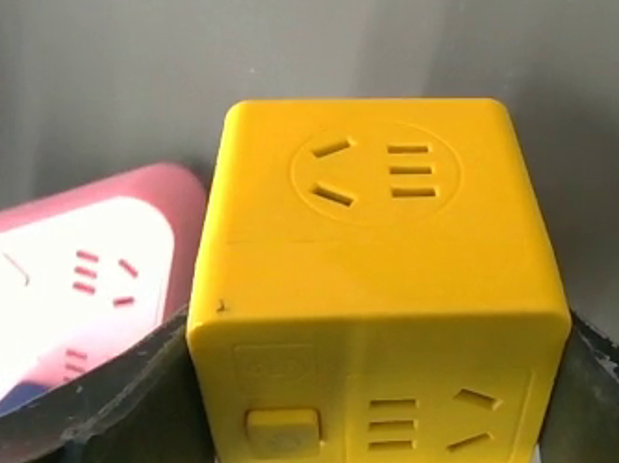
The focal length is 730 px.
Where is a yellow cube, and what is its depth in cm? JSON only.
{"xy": [378, 319], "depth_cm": 10.6}
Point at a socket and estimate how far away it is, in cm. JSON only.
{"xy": [45, 286], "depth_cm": 24.6}
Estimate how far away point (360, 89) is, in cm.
20.5
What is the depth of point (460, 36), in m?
0.181
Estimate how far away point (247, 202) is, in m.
0.122
